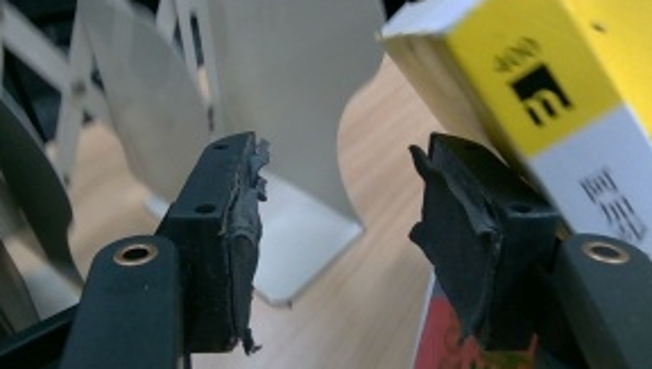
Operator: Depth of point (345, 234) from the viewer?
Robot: 32.7 centimeters.
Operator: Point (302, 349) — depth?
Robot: 26.4 centimeters.
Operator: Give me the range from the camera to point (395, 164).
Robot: 38.8 centimeters.
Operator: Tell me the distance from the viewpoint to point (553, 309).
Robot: 7.4 centimeters.
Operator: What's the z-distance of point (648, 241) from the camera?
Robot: 8.9 centimeters.
